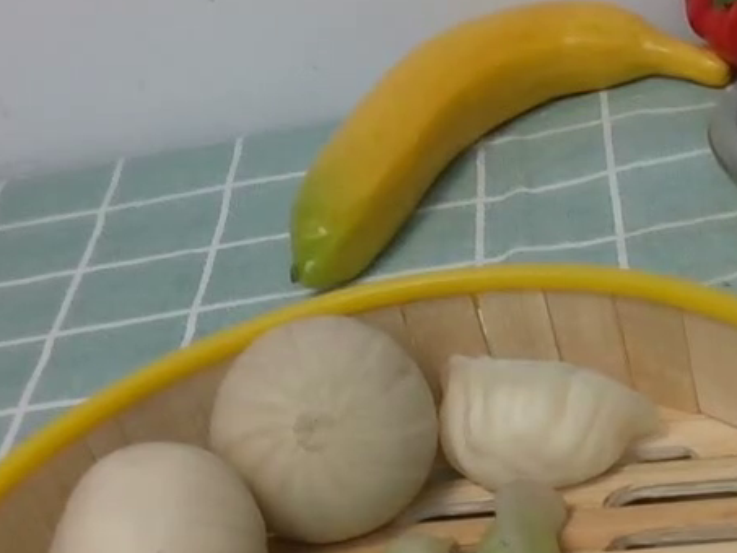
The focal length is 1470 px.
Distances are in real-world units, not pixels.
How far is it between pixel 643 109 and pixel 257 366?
25.1 centimetres

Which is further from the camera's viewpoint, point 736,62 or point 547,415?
point 736,62

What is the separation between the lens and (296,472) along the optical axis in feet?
1.111

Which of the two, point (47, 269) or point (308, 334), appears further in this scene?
point (47, 269)

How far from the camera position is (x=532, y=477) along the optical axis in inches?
13.80

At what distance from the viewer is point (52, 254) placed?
574mm

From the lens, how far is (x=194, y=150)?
2.034 feet

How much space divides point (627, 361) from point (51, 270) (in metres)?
0.267

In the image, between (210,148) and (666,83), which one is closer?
(666,83)

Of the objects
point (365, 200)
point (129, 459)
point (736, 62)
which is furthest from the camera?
point (736, 62)

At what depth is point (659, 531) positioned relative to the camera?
0.337 meters

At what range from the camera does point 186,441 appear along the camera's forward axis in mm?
367

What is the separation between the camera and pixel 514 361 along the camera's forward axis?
36.8 cm

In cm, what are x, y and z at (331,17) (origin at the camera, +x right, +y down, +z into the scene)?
(-1.4, -10.2, 59.8)

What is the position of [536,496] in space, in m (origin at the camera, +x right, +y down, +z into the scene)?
(0.038, 0.051, 0.337)

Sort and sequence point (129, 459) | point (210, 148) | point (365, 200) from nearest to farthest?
point (129, 459), point (365, 200), point (210, 148)

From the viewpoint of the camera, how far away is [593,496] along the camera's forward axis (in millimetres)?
353

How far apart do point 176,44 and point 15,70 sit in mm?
65

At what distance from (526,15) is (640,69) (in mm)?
48

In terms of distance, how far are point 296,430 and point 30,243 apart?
27.5 cm

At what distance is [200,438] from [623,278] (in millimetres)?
110

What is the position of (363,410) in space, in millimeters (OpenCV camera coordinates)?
(-1, 31, 341)

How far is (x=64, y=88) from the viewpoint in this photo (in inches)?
24.57
